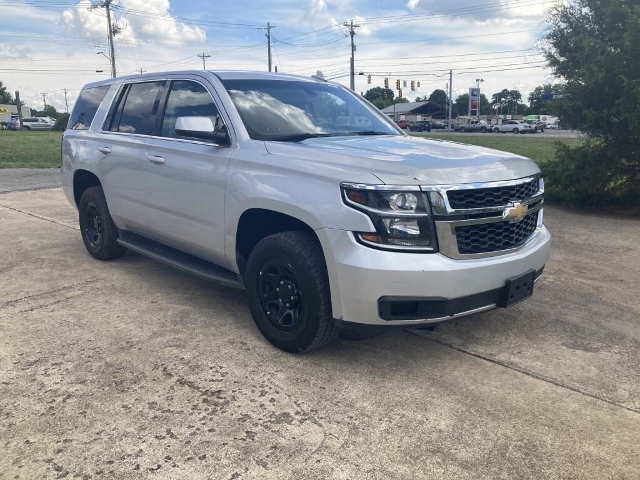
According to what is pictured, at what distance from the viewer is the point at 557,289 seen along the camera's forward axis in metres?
5.02

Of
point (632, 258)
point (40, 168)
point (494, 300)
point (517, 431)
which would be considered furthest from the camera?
point (40, 168)

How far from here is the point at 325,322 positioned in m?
3.32

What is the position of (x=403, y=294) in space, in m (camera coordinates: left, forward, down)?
(-0.45, 3.05, 0.29)

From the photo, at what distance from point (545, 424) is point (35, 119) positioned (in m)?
66.7

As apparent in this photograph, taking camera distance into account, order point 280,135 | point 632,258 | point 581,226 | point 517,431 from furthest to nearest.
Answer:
point 581,226
point 632,258
point 280,135
point 517,431

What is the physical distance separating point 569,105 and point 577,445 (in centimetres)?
728

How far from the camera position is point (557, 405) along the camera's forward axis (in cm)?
304

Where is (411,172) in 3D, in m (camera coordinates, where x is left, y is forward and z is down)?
(-0.50, 3.09, -0.36)

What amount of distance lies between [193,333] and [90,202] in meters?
2.41

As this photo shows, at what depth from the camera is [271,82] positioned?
446cm

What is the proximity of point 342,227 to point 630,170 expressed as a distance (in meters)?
7.30

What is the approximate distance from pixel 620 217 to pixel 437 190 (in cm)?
667

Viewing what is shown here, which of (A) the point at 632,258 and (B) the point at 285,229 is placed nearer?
(B) the point at 285,229

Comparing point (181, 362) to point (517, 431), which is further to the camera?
point (181, 362)

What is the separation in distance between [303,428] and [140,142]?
9.91ft

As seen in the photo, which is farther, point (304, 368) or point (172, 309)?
point (172, 309)

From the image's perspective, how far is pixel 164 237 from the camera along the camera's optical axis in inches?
187

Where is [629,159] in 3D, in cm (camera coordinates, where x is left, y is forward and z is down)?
(-466, 858, -121)

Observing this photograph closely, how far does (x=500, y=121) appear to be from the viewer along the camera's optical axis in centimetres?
6544

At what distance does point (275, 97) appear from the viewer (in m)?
4.30

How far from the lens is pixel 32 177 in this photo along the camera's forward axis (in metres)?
12.8

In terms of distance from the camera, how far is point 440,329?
4.10m
